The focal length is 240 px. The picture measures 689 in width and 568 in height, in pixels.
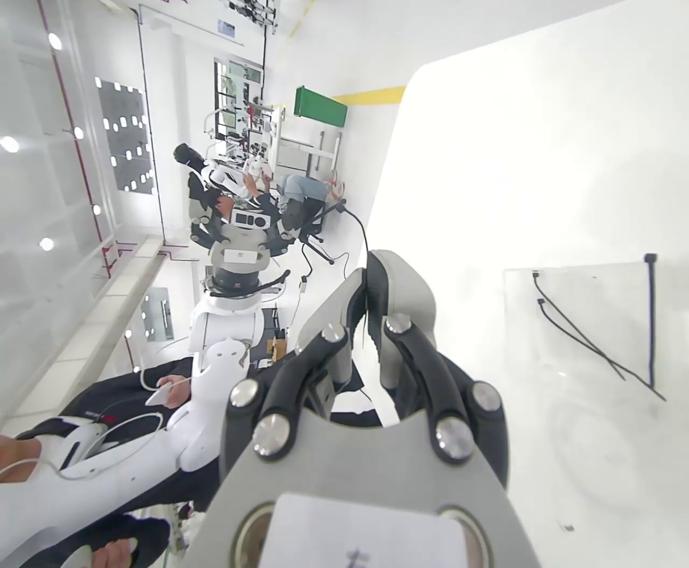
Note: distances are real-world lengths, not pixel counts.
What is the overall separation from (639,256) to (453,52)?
147.6cm

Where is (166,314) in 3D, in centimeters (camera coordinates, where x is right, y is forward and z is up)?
(-431.1, 519.0, -105.6)

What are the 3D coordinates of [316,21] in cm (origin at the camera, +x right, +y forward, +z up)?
(-68.5, 335.9, 341.3)

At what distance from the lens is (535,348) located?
22.4cm

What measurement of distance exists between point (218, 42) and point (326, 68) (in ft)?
13.45

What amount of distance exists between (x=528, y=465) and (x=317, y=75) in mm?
4159

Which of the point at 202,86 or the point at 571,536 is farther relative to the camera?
the point at 202,86

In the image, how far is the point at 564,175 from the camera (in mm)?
209

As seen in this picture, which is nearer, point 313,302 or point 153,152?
point 313,302

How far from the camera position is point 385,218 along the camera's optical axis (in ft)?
1.53

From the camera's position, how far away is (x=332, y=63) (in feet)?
9.09

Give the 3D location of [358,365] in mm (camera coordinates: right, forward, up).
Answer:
(-16, 541, -226)

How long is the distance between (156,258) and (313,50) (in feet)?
16.83

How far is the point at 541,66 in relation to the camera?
229mm

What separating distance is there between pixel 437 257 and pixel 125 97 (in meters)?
7.54

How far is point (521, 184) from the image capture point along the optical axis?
0.24 metres

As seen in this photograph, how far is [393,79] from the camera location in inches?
64.69

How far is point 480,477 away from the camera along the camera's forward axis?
52 millimetres

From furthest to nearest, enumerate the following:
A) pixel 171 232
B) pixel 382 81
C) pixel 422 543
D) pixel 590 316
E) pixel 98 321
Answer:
1. pixel 171 232
2. pixel 98 321
3. pixel 382 81
4. pixel 590 316
5. pixel 422 543

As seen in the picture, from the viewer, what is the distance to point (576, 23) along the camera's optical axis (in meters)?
0.20

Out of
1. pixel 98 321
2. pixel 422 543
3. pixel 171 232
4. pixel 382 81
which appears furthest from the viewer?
pixel 171 232

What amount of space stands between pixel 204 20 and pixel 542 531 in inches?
307.27

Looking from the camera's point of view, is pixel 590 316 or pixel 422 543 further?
pixel 590 316
